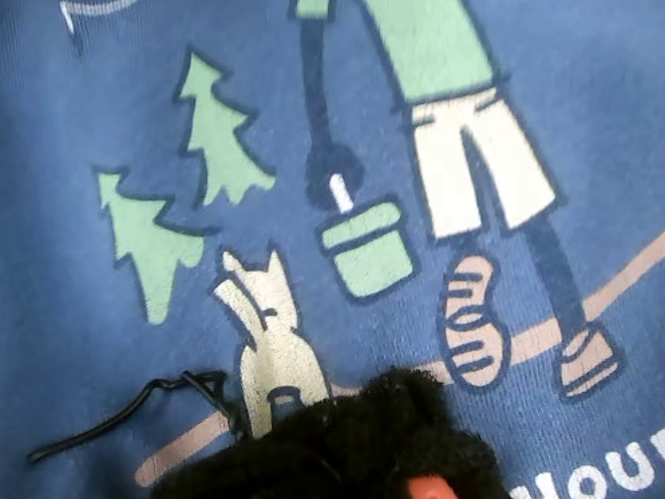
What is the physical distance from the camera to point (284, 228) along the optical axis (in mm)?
101

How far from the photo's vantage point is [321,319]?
3.87 inches

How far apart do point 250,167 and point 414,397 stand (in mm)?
61

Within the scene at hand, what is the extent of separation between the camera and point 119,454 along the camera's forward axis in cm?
9.9

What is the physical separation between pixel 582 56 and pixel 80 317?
0.408ft

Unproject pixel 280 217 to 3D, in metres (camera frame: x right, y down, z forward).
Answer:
(-0.012, -0.007, 0.101)

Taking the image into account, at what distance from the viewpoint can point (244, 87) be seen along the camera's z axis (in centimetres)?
10.5

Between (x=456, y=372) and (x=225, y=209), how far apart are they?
0.061 meters

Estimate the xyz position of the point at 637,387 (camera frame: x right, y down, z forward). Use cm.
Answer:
(5.9, 2.7, 8.9)

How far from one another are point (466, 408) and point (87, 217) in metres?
0.094

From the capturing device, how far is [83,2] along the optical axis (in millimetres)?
113

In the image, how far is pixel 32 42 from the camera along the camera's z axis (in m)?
0.113

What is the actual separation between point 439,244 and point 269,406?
0.162ft

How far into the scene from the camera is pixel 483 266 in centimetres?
9.5

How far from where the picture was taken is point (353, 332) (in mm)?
98

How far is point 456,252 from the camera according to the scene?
0.096m

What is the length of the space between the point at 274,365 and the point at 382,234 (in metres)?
0.036

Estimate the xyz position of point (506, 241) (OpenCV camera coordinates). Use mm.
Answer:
(36, -2, 95)
